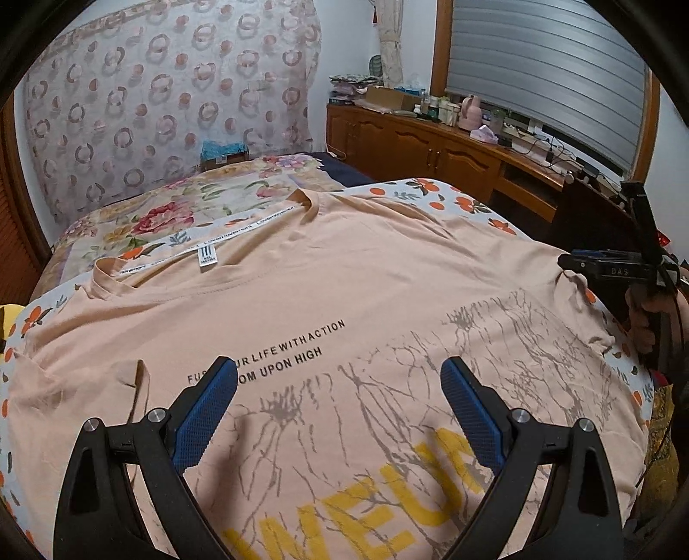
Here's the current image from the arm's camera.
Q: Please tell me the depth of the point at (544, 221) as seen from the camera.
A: About 35.6 in.
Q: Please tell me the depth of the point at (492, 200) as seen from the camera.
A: About 42.7 in.
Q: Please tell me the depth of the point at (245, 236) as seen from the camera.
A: About 9.2 in.
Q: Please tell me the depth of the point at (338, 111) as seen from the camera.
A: About 67.4 in.
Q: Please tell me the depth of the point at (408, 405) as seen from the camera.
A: About 5.2 in.
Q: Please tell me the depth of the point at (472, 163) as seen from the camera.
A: About 42.0 in.
